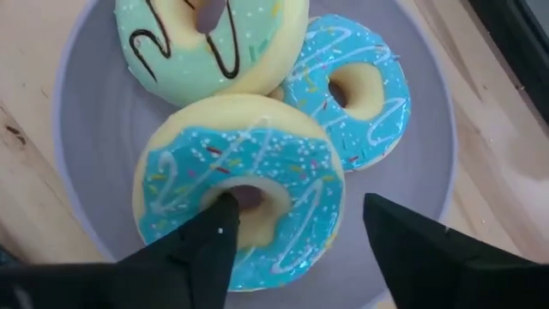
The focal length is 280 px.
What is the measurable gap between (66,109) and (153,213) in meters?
0.056

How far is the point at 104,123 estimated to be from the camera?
0.119 m

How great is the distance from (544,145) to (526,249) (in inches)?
3.32

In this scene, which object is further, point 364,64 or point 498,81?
point 498,81

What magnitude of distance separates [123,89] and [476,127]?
0.229 meters

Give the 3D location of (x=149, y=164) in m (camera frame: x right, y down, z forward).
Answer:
(-0.042, 0.003, 0.093)

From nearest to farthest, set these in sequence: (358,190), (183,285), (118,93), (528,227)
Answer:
(183,285) < (118,93) < (358,190) < (528,227)

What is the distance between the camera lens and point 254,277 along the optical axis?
106mm

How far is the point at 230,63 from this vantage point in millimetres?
106

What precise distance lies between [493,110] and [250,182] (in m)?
0.211

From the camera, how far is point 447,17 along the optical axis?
0.691 ft

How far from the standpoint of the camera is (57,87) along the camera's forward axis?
10.6 centimetres

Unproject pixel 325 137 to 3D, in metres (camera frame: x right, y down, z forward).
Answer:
(0.018, -0.007, 0.099)

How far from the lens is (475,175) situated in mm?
193

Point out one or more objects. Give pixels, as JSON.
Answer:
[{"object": "blue donut", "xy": [241, 202]}]

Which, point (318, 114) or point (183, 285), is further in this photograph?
point (318, 114)

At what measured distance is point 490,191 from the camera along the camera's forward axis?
0.636 feet

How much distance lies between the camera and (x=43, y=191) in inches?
4.87
